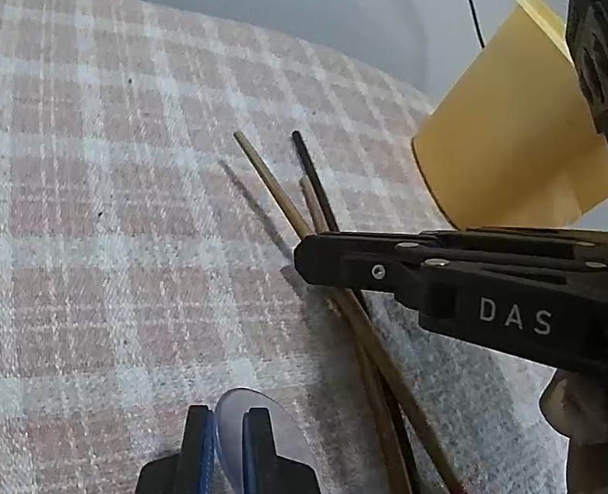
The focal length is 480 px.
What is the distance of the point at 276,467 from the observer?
0.088 m

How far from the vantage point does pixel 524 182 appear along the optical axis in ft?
0.873

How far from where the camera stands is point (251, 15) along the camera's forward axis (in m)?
0.442

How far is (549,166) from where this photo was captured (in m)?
0.257

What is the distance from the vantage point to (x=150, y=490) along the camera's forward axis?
0.258ft

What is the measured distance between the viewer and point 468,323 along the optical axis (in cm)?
12.0

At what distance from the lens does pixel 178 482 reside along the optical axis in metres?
0.080
